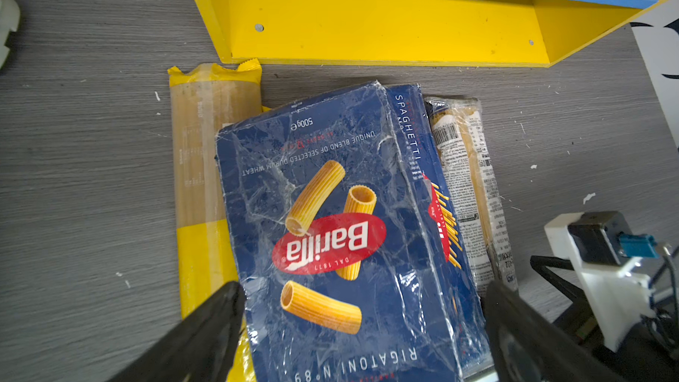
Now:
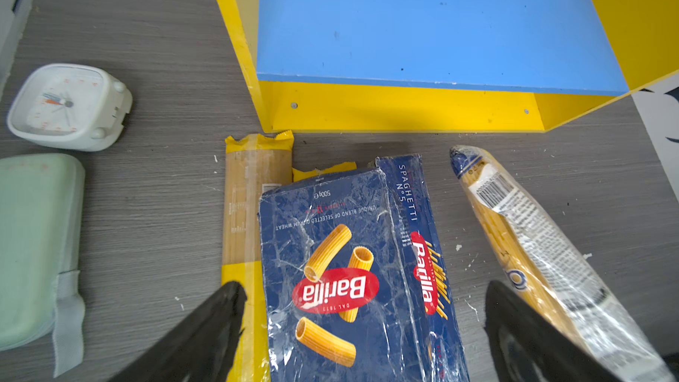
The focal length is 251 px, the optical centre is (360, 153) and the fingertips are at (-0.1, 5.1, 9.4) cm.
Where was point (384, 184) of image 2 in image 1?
[384, 102]
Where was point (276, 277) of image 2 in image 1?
[248, 235]
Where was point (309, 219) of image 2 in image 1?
[287, 158]
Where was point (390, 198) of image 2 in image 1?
[394, 120]
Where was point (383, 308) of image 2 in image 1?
[394, 258]
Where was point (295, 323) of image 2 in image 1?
[279, 290]
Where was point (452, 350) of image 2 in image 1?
[468, 302]
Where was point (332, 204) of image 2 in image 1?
[317, 135]
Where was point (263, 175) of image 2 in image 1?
[222, 112]
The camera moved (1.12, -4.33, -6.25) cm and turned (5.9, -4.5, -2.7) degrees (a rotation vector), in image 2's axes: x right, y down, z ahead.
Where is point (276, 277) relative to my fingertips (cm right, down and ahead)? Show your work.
In image 1: (248, 235)
Lens distortion: small, but non-square pixels can throw off triangulation
Depth by eye ≈ 25.1 cm
Right of the camera ≈ -8.5 cm
Down from the camera ≈ 11.6 cm
Offset = (right, down, depth) - fingertips = (-8.5, 11.6, 25.1) - (-0.1, 5.1, 9.4) = (-8.4, 6.5, 15.7) cm
Would the fingertips close on that exact spot? no
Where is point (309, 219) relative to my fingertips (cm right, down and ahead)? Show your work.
In image 1: (287, 158)
Lens distortion: small, but non-square pixels can throw off triangulation
Depth by eye ≈ 26.3 cm
Right of the camera ≈ -5.4 cm
Down from the camera ≈ 6.5 cm
Offset = (right, down, depth) - fingertips = (-5.4, 6.5, 26.3) - (-0.1, 5.1, 9.4) = (-5.3, 1.4, 16.9) cm
Would the fingertips close on that exact spot? no
